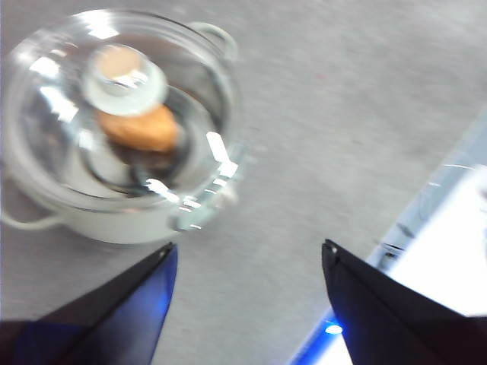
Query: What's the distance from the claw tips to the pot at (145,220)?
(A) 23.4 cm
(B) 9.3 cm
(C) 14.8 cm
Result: A
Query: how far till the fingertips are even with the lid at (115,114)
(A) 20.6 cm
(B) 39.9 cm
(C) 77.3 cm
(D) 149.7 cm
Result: A
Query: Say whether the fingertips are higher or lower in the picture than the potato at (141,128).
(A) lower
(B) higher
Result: A
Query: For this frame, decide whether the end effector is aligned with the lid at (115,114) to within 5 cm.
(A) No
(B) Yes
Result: A
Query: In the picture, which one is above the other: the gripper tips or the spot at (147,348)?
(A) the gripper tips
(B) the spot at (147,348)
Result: A
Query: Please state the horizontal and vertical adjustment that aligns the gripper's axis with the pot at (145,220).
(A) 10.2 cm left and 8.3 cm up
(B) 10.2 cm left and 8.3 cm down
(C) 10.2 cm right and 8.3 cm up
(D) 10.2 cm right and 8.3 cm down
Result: B
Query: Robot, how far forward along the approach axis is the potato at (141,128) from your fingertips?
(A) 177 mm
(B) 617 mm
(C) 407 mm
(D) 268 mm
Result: D
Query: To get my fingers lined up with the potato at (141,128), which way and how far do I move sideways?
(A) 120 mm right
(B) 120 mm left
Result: B
